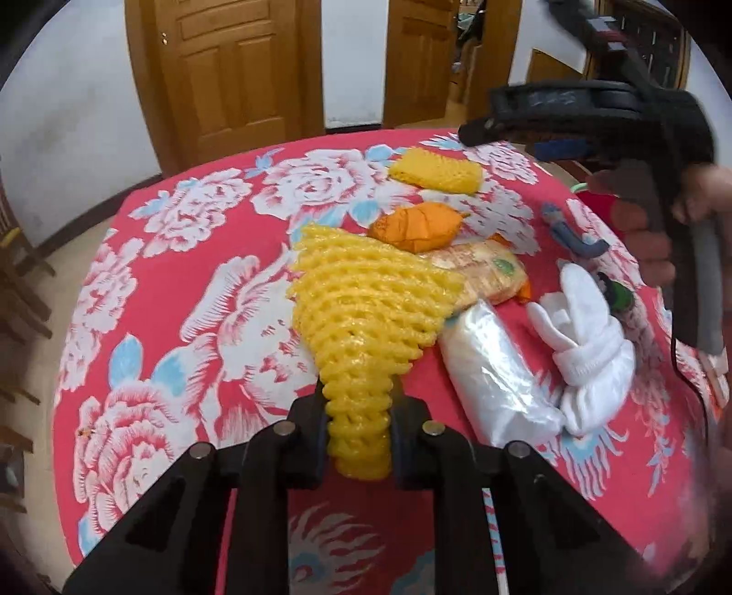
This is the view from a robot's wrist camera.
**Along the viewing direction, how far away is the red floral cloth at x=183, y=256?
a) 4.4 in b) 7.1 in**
b

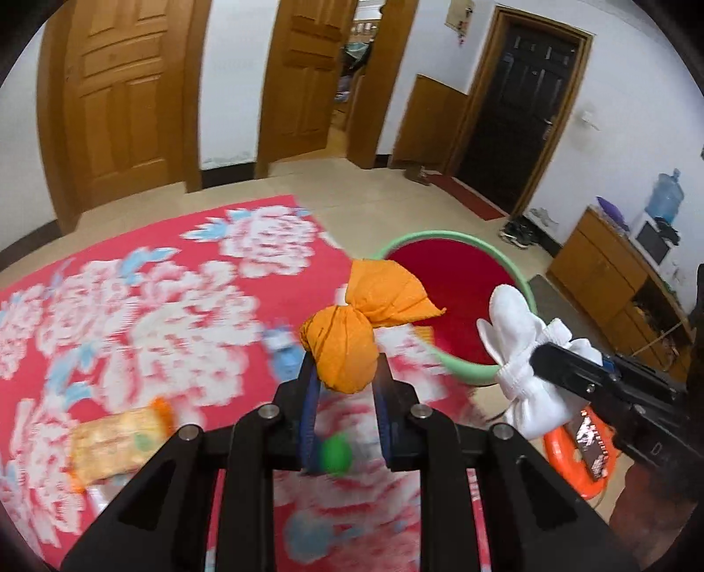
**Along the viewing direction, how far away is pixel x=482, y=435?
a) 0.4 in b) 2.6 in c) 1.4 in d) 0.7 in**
b

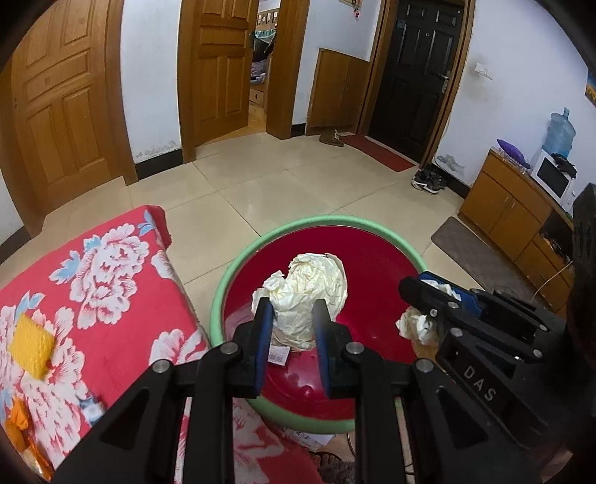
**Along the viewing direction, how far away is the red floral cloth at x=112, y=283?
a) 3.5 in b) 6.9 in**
b

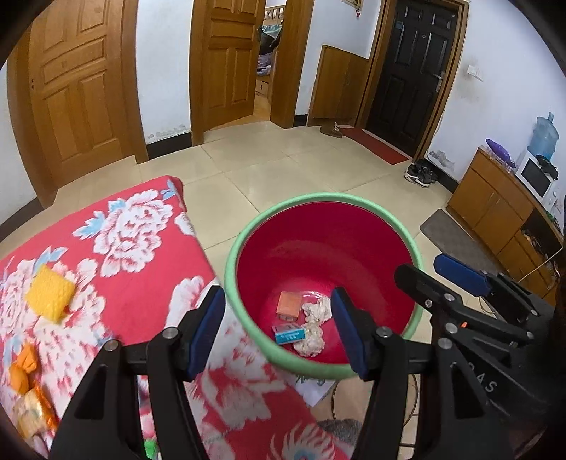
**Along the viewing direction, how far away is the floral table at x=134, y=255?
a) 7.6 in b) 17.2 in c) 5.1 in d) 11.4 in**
a

